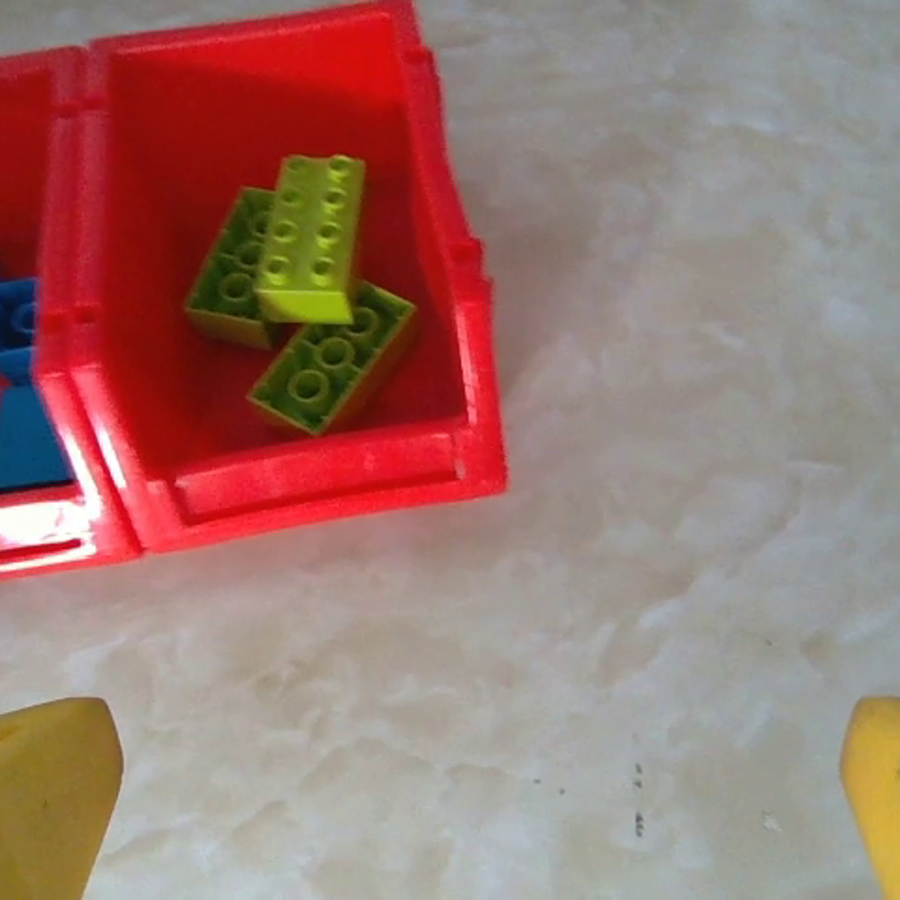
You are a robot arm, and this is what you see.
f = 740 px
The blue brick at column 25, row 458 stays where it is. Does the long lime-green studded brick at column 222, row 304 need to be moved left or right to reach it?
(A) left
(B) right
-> (A) left
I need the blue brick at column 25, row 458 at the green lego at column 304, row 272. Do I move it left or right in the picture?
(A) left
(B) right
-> (B) right
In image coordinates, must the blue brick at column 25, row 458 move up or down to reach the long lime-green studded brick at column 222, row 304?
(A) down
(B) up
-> (B) up
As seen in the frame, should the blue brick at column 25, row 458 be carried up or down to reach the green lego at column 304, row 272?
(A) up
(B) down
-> (A) up
